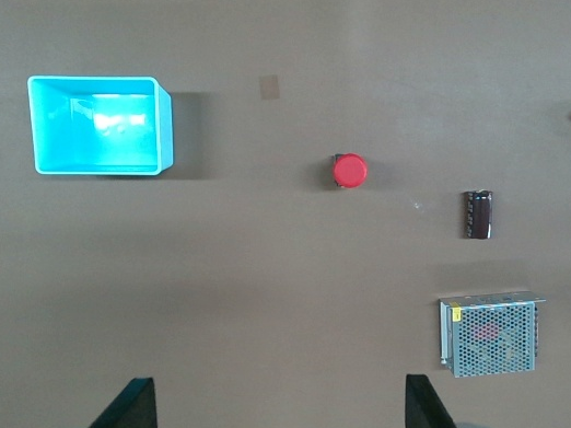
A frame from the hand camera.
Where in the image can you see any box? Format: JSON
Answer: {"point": [100, 126]}
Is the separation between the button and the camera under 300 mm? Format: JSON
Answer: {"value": false}
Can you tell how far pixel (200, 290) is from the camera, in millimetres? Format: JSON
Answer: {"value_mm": 579}
